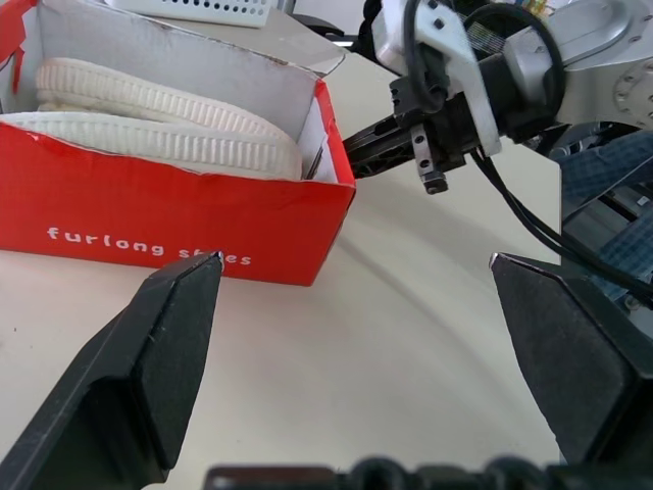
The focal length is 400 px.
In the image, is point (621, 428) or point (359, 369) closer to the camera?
point (621, 428)

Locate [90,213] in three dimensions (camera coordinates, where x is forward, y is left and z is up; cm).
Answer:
(18.3, 10.8, 1.4)

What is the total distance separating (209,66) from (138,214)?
133 millimetres

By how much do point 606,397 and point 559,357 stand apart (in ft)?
0.039

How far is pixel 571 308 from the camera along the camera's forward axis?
0.072 m

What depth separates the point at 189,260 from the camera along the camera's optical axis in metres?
0.094

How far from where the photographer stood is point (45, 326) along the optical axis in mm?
170

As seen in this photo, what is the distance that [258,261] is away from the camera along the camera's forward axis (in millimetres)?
219

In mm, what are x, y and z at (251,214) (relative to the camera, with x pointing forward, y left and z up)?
(195, 36, 15)

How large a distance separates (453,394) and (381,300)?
0.225 ft

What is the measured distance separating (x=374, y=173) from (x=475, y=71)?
93 mm

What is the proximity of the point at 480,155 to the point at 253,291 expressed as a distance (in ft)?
0.554

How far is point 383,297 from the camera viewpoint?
258 millimetres

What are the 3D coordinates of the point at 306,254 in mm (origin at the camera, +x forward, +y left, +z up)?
(220, 11, -5)

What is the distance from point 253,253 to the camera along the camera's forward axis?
0.702ft

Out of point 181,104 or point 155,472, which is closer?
point 155,472

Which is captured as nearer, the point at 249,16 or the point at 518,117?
the point at 518,117

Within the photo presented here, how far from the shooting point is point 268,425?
17.4cm

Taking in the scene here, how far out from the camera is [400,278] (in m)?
0.278

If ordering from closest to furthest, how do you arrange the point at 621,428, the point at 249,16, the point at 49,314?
the point at 621,428 → the point at 49,314 → the point at 249,16

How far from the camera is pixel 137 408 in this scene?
0.061m

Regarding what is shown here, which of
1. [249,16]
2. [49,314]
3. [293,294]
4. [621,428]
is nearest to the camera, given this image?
[621,428]
